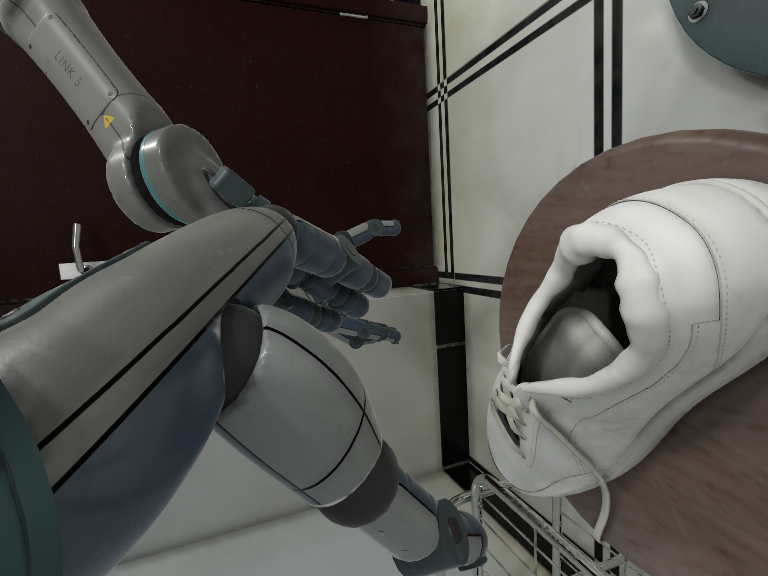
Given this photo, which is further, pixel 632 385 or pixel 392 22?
pixel 392 22

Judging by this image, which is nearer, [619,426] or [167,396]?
[167,396]

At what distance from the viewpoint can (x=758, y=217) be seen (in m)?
0.169

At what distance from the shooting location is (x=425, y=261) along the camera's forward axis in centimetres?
142.4

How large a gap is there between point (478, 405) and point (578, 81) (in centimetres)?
90.3

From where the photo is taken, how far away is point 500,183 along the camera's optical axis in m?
1.076

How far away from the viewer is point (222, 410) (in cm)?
7.9

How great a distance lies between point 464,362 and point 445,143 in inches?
27.55

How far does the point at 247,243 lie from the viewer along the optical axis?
3.85 inches

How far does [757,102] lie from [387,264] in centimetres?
96.9

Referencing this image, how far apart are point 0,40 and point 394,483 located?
1403 mm

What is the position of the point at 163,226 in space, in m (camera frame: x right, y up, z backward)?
(-0.185, 0.052, -0.346)

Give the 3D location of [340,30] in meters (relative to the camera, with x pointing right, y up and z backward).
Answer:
(-0.132, 0.784, -1.254)

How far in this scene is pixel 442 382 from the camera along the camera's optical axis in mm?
1289

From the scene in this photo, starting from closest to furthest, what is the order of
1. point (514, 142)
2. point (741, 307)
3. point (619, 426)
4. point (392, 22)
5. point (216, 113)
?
1. point (741, 307)
2. point (619, 426)
3. point (514, 142)
4. point (216, 113)
5. point (392, 22)

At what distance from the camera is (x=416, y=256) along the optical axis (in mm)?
1410

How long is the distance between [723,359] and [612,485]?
0.158 meters

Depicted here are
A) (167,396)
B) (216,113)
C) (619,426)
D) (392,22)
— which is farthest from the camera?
(392,22)

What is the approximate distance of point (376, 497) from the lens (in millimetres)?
95

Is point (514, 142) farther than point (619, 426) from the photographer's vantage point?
Yes

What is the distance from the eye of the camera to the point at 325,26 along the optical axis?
123.6 cm

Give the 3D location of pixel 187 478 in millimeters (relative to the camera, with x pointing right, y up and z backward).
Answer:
(-499, -484, -1045)

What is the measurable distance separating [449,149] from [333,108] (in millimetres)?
380
